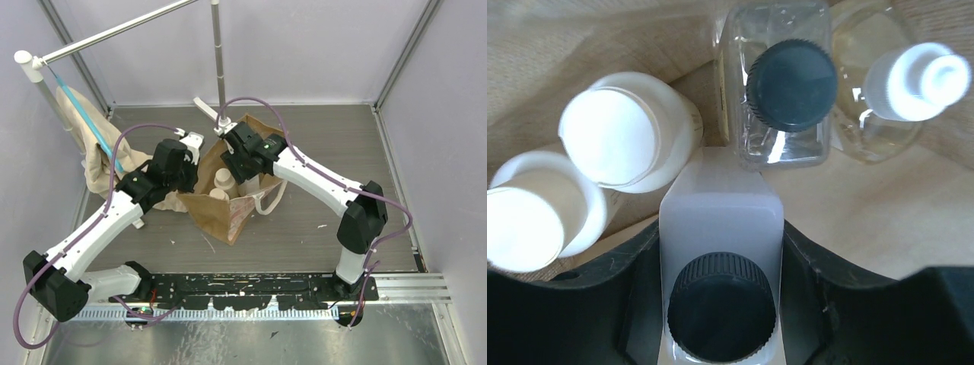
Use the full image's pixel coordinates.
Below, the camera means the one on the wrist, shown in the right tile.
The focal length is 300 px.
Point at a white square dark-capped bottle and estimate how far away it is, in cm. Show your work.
Location: (720, 200)
Edges: (660, 256), (780, 256)
Size in pixels = 780 - 660 = 120 px
True size ≈ 4.5 cm
Depth = focal length · true size / size in pixels = 300 · 4.5 / 120 = 11.2 cm
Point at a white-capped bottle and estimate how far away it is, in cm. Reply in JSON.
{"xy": [902, 83], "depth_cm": 11.7}
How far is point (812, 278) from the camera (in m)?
0.079
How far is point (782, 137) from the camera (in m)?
0.131
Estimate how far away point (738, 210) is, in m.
0.109
